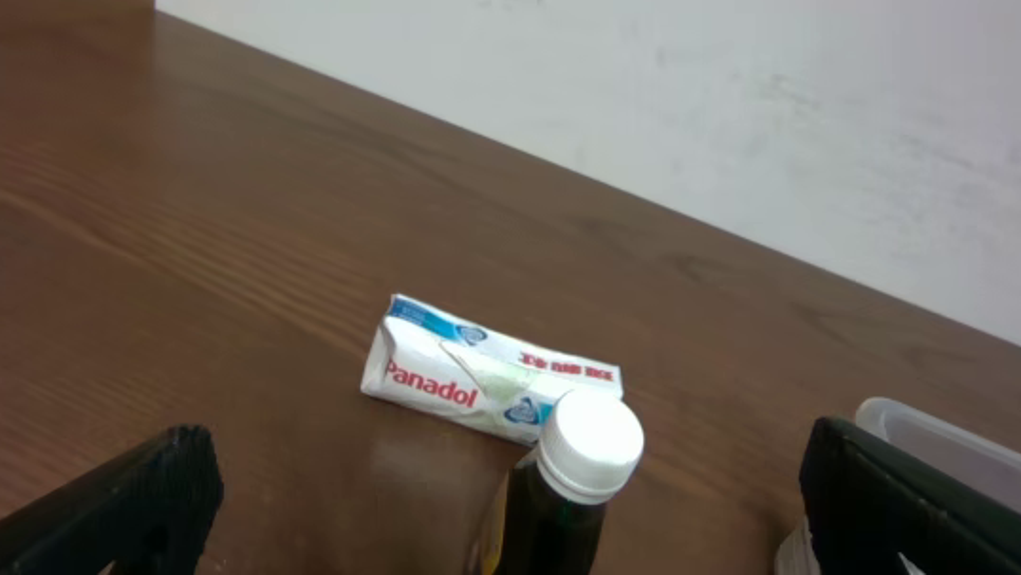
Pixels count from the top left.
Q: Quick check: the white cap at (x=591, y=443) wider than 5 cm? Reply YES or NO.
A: NO
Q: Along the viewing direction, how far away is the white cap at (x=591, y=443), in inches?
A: 7
